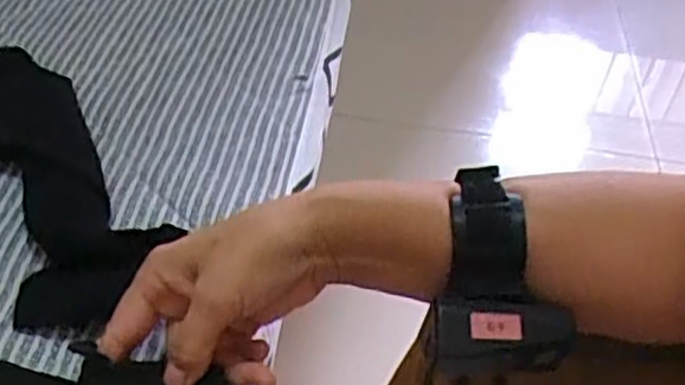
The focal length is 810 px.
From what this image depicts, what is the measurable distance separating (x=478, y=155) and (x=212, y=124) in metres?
0.961

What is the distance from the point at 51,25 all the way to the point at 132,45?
0.072m

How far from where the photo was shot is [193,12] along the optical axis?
0.697m

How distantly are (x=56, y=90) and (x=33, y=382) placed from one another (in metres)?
0.239

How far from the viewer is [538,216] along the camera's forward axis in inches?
15.88

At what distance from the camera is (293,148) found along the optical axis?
55.2cm

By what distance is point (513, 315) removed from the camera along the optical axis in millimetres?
391

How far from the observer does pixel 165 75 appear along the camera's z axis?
0.612 meters

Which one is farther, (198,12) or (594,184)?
(198,12)

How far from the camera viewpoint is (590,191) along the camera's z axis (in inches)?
16.34

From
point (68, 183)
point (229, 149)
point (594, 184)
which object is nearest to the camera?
point (594, 184)

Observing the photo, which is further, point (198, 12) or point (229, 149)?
point (198, 12)

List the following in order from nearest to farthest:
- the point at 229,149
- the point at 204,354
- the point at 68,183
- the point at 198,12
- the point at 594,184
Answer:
the point at 204,354 < the point at 594,184 < the point at 68,183 < the point at 229,149 < the point at 198,12

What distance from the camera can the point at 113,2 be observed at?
68.8 cm

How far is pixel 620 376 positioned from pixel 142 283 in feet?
0.816

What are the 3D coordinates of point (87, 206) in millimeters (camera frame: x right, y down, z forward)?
(-152, 8, 474)

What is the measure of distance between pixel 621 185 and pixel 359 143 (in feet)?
3.248

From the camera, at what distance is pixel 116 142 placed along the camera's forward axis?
54.4 centimetres

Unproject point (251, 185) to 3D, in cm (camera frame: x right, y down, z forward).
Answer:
(-5.9, -0.5, 52.4)

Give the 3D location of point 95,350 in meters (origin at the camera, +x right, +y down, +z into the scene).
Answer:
(-0.120, 0.076, 0.383)

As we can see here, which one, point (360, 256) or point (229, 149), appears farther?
point (229, 149)

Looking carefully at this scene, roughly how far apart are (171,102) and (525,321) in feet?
0.996

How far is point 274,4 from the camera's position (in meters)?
0.704
